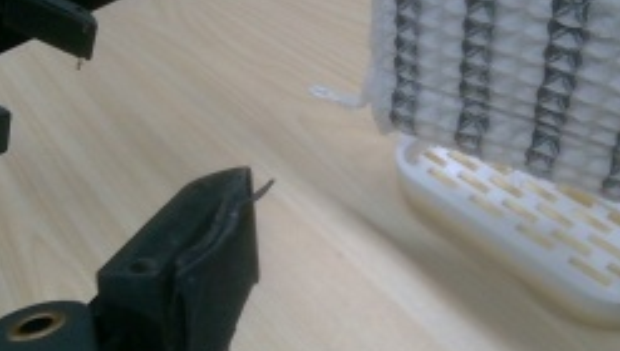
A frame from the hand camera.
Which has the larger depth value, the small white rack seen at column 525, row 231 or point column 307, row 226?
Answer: Point column 307, row 226, it's more distant.
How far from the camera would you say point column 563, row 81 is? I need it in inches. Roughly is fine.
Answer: Close to 8 in.
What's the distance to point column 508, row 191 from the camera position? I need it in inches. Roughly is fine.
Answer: Approximately 11 in.
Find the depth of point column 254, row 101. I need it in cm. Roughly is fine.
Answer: That's 41 cm.
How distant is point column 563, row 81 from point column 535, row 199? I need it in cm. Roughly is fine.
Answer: It comes to 11 cm.
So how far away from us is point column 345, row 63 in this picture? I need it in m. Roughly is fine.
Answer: It's roughly 0.42 m from the lens.
